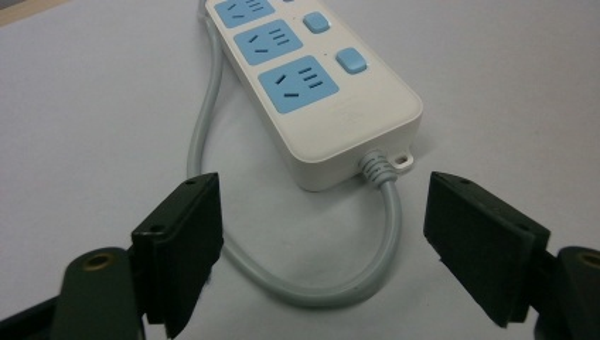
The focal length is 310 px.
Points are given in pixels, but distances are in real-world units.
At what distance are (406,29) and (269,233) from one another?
0.602 ft

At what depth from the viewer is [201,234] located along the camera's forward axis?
0.270ft

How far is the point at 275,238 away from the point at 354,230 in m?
0.04

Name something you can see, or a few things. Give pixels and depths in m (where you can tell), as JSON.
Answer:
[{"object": "cable bend", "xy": [319, 292]}, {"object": "strip", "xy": [319, 92], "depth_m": 0.159}]

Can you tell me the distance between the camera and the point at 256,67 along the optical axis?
174 millimetres

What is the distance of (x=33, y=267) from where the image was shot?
153 millimetres

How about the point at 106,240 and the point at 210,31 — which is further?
the point at 210,31

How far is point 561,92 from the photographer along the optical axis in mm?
184

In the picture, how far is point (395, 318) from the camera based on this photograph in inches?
5.09

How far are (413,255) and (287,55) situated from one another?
126mm

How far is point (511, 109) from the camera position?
0.18 metres

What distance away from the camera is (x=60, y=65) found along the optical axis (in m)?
0.24

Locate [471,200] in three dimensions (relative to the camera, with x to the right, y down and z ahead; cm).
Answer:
(4.2, 0.7, 7.5)

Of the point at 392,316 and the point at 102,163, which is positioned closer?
the point at 392,316

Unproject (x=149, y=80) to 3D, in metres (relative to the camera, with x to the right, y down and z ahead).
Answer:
(-0.110, -0.066, 0.222)

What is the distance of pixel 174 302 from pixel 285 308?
0.07m

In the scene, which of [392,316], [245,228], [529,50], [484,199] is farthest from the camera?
[529,50]

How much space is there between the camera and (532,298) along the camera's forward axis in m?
0.06
